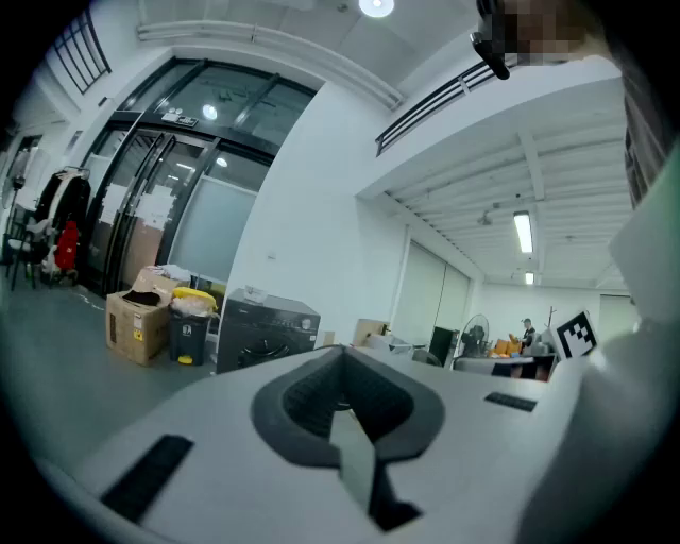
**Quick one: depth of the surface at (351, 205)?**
2.1 m

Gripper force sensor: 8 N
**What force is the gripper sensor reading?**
8 N

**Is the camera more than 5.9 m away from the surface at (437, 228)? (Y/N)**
N

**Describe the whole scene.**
This is a wide fisheye view of a bright indoor space with white walls and tall dark-framed glass doors on the left. A cardboard box, a bin and a dark front-loading appliance stand along the wall, and clothes hang at the far left. In the background on the right there is a fan and a person among some cluttered furniture, while the gripper fills the foreground.

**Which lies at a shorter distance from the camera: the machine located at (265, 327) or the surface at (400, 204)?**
the machine located at (265, 327)

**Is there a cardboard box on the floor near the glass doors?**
Yes, a cardboard box is on the floor near the glass doors.

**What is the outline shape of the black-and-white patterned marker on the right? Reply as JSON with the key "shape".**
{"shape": "square"}

